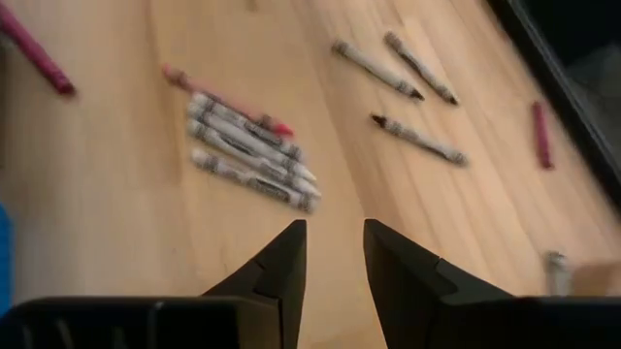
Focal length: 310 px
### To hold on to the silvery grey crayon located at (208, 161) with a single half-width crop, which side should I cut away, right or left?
Right.

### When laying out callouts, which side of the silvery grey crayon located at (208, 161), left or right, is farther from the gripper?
Left.

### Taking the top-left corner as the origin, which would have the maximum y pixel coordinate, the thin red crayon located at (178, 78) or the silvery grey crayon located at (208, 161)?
The silvery grey crayon.

